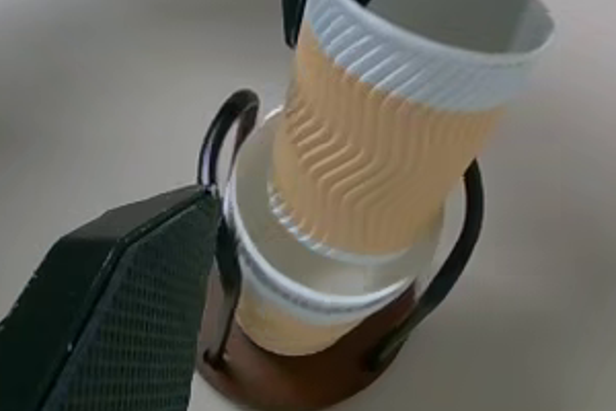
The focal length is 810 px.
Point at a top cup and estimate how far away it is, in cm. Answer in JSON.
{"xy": [403, 81], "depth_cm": 19.8}
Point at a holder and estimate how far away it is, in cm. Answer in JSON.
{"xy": [257, 379], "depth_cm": 33.1}
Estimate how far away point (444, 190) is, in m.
0.237
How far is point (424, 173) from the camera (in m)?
0.224
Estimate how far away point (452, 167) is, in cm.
22.7
